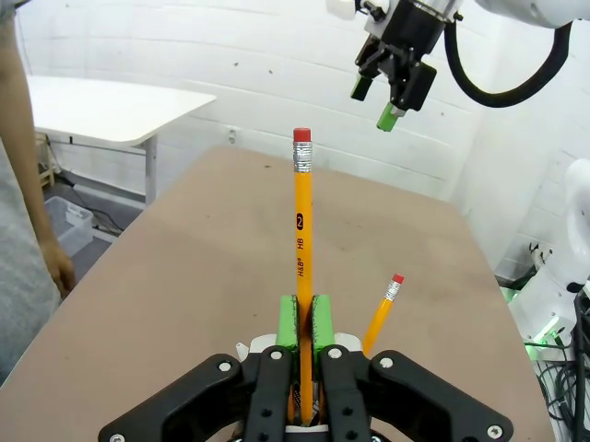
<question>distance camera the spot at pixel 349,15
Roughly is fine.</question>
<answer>0.3 meters.</answer>
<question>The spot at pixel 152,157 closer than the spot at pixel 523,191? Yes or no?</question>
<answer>Yes.</answer>
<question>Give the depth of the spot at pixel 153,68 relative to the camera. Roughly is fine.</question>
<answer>1.5 meters.</answer>
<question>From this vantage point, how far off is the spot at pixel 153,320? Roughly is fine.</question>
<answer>0.3 meters.</answer>
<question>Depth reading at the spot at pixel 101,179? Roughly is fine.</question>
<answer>1.9 meters.</answer>
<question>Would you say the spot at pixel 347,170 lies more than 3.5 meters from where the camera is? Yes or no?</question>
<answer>No.</answer>
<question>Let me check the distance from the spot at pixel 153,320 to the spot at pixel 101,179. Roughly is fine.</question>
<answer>2.0 meters.</answer>
